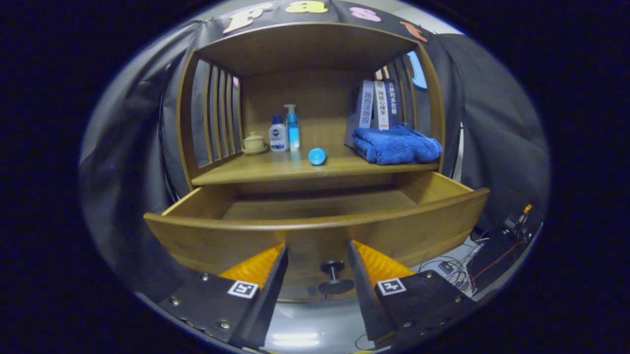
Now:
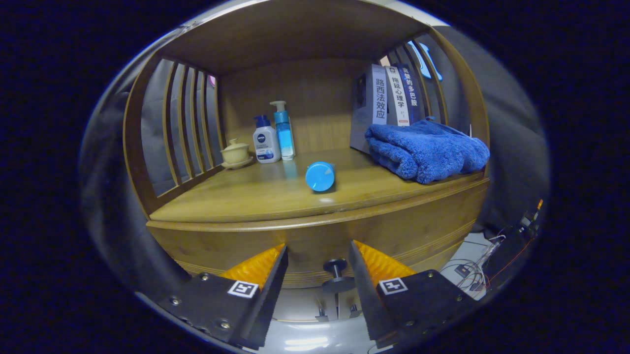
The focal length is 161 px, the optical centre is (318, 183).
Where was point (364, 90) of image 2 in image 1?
[357, 100]
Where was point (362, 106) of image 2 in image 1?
[354, 113]
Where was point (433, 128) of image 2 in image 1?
[403, 131]
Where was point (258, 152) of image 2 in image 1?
[272, 143]
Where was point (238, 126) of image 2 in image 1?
[256, 121]
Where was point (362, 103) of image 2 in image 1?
[354, 111]
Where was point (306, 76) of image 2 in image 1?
[313, 85]
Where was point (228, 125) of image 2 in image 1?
[247, 119]
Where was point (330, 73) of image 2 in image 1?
[333, 83]
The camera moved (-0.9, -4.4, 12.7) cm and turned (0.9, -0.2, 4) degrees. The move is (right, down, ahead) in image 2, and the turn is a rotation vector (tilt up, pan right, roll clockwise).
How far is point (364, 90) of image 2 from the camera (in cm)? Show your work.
Same point in image 1: (357, 100)
Lens distortion: too large to triangulate
Depth by eye ~ 32.7 cm
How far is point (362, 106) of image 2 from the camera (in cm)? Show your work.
Same point in image 1: (354, 113)
Lens distortion: too large to triangulate
Depth by eye ~ 35.3 cm
